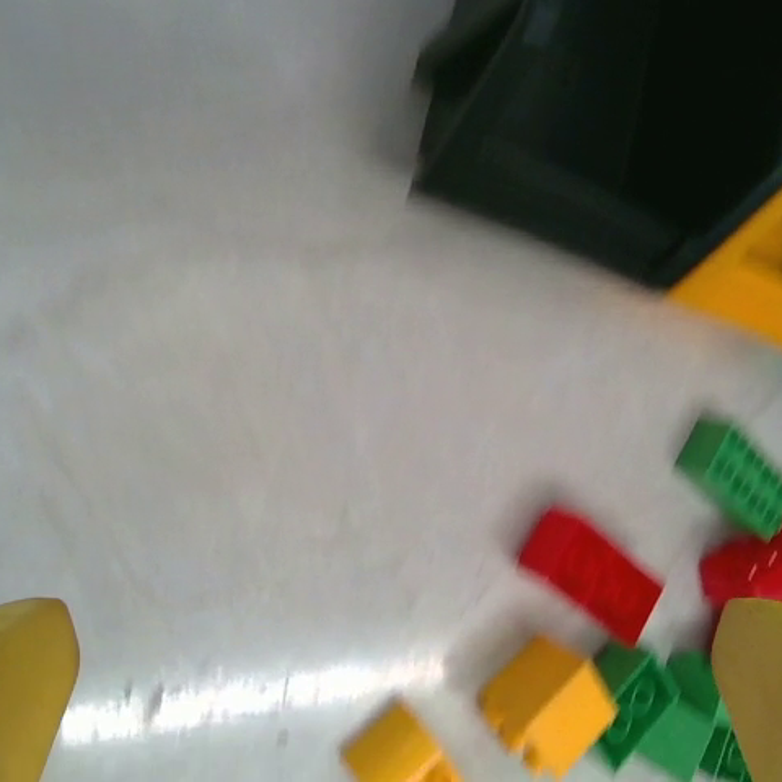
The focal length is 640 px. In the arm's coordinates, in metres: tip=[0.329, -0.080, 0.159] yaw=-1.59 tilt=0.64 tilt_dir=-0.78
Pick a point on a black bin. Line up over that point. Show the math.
Black bin: at (621, 129)
Spot straight below the gripper: (204, 496)
Error right in the picture ≈ 0.180 m
Error up in the picture ≈ 0.151 m
Picture right, in the arm's axes = (cos(yaw), sin(yaw)) = (cos(-1.59), sin(-1.59)) = (-0.019, -1.000)
Picture up, in the arm's axes = (-sin(yaw), cos(yaw)) = (1.000, -0.019)
Move = error right * picture right + error up * picture up = 0.180 * (-0.019, -1.000) + 0.151 * (1.000, -0.019) = (0.148, -0.183) m
Goal = tip + move = (0.329, -0.080) + (0.148, -0.183) = (0.477, -0.263) m
Length of the move = sqrt(0.148^2 + (-0.183)^2) = 0.235 m
Lined up already (within 0.02 m)? 0.235 >= 0.02, so no
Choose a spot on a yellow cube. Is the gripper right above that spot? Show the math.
Yellow cube: at (549, 707)
Spot straight below the gripper: (204, 496)
Error right in the picture ≈ 0.125 m
Error up in the picture ≈ -0.089 m
Picture right, in the arm's axes = (cos(yaw), sin(yaw)) = (cos(-1.59), sin(-1.59)) = (-0.019, -1.000)
Picture up, in the arm's axes = (-sin(yaw), cos(yaw)) = (1.000, -0.019)
Move = error right * picture right + error up * picture up = 0.125 * (-0.019, -1.000) + (-0.089) * (1.000, -0.019) = (-0.091, -0.123) m
Goal = tip + move = (0.329, -0.080) + (-0.091, -0.123) = (0.238, -0.203) m
Length of the move = sqrt((-0.091)^2 + (-0.123)^2) = 0.153 m
Lined up (within 0.02 m)? 0.153 >= 0.02, so no
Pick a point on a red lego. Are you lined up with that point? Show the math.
Red lego: at (567, 553)
Spot straight below the gripper: (204, 496)
Error right in the picture ≈ 0.141 m
Error up in the picture ≈ -0.031 m
Picture right, in the arm's axes = (cos(yaw), sin(yaw)) = (cos(-1.59), sin(-1.59)) = (-0.019, -1.000)
Picture up, in the arm's axes = (-sin(yaw), cos(yaw)) = (1.000, -0.019)
Move = error right * picture right + error up * picture up = 0.141 * (-0.019, -1.000) + (-0.031) * (1.000, -0.019) = (-0.034, -0.140) m
Goal = tip + move = (0.329, -0.080) + (-0.034, -0.140) = (0.295, -0.220) m
Length of the move = sqrt((-0.034)^2 + (-0.140)^2) = 0.144 m
Lined up (within 0.02 m)? 0.144 >= 0.02, so no
